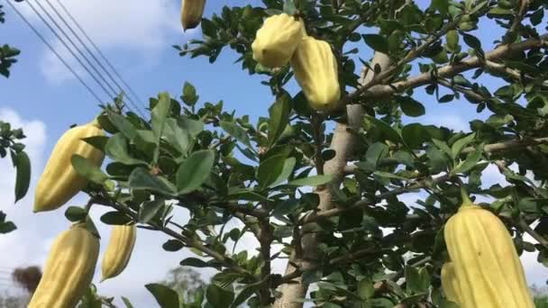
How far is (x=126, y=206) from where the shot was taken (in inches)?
31.7

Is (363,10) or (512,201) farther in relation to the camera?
(363,10)

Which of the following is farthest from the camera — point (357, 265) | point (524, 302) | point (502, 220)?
point (357, 265)

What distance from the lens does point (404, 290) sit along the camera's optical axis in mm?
977

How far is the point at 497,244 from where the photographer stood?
63 cm

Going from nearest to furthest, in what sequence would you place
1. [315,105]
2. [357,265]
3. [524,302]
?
[524,302], [315,105], [357,265]

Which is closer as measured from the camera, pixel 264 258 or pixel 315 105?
pixel 315 105

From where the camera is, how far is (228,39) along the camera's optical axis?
133cm

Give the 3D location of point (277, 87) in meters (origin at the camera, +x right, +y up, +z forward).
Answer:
(0.01, 0.11, 1.06)

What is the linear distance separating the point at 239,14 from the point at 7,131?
1197 millimetres

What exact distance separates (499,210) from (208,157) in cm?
43

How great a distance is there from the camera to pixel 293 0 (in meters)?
0.82

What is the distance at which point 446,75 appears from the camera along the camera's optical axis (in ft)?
3.66

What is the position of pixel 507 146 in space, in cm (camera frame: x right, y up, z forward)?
(35, 1, 100)

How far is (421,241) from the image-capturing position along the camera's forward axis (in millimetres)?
936

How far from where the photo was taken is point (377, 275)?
39.6 inches

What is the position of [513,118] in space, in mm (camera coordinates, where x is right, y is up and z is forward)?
(389, 58, 1074)

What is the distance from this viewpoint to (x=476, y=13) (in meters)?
1.05

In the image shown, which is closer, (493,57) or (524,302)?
(524,302)

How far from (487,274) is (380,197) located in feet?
0.80

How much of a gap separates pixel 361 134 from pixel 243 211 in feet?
1.12

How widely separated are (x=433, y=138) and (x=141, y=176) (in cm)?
43

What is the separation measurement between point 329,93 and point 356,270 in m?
0.43
